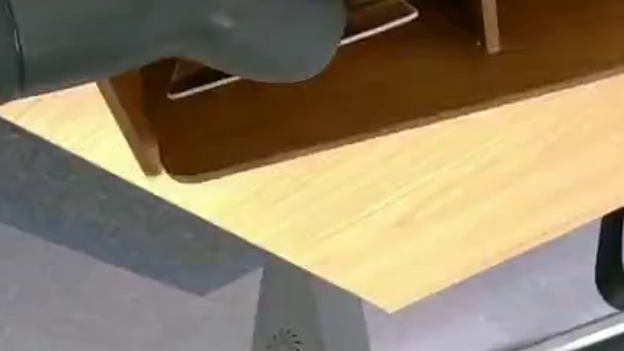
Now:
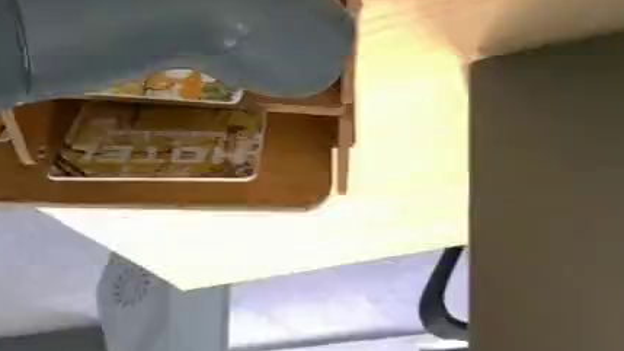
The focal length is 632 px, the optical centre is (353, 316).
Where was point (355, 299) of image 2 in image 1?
[473, 321]
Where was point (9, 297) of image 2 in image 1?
out of view
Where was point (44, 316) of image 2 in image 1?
out of view
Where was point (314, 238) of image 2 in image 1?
[538, 209]
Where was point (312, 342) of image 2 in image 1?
out of view
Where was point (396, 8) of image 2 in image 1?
out of view
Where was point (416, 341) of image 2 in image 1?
[543, 350]
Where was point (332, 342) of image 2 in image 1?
out of view
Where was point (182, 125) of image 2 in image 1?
out of view
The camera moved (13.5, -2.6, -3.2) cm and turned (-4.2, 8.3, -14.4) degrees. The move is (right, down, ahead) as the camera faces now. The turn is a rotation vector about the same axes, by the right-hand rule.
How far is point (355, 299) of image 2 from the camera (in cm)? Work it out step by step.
In image 1: (473, 321)
Lens distortion: small
Without the rotation = (473, 321) rotated by (4.2, -8.3, 14.4) degrees = (382, 293)
Disparity in x = 382 - 355 = 27 px
Pixels from centre = 382 - 353 = 29 px
Depth = (focal length * move right - pixels from centre * move ahead) / disparity = (632 * 13.5 - 29 * (-3.2)) / 27 = (8532 - (-92.8)) / 27 = 8624.8 / 27 = 319.4 cm
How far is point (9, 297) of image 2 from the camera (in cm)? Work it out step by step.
In image 1: out of view, so can't triangulate
Estimated depth ~ 296.6 cm
